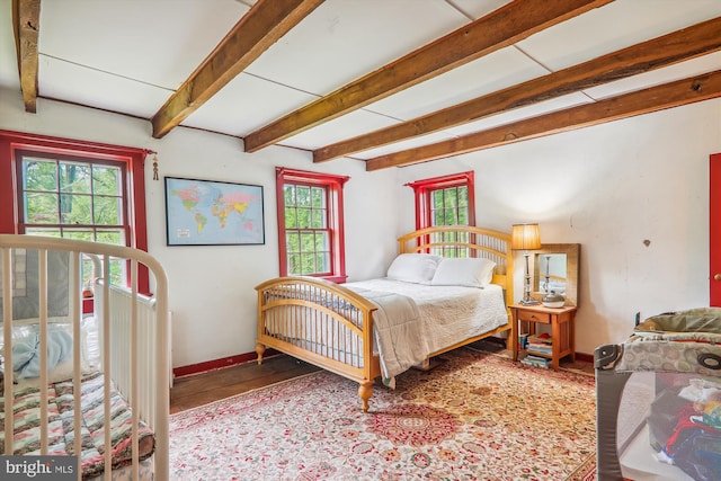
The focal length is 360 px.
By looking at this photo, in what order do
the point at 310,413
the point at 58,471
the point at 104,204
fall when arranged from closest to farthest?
1. the point at 58,471
2. the point at 310,413
3. the point at 104,204

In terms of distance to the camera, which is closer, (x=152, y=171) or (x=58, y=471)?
(x=58, y=471)

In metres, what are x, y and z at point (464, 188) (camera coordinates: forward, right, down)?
(4.41, 1.26, -0.63)

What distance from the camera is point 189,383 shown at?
120 inches

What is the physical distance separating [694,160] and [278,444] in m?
3.58

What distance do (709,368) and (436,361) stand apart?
2.50 meters

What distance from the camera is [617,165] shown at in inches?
125

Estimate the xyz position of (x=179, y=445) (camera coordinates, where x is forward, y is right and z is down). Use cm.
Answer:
(212, -105, 119)

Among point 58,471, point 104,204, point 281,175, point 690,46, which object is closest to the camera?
point 58,471

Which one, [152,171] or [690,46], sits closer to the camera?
[690,46]

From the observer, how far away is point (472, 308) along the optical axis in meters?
3.40

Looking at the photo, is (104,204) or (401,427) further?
(104,204)

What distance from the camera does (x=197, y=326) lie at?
330 centimetres

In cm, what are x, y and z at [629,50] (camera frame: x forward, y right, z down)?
(205, 152, -107)

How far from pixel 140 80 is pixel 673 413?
10.5 feet

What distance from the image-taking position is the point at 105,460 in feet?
3.35

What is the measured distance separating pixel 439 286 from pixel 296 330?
5.27 feet

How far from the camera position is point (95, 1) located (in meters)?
1.58

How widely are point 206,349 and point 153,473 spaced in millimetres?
2346

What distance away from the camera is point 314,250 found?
4.32 m

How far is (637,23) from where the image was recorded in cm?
181

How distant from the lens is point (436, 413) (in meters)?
2.44

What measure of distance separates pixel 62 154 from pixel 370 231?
124 inches
